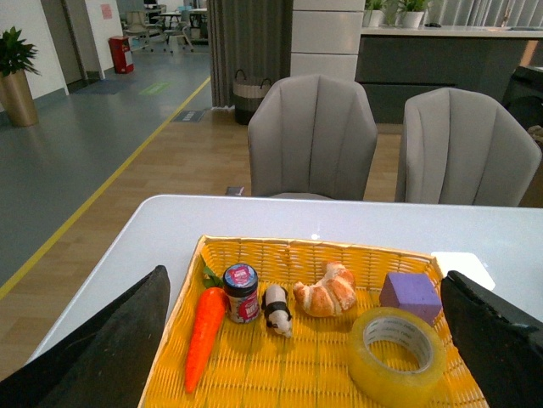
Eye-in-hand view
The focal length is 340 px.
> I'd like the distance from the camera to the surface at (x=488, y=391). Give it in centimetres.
8.1
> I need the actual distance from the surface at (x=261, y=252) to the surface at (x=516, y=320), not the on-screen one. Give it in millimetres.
484
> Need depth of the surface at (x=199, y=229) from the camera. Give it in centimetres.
71.9
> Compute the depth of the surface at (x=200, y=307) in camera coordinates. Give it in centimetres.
46.7
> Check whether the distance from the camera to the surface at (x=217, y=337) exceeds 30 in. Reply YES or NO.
NO
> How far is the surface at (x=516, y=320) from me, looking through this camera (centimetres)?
7.5
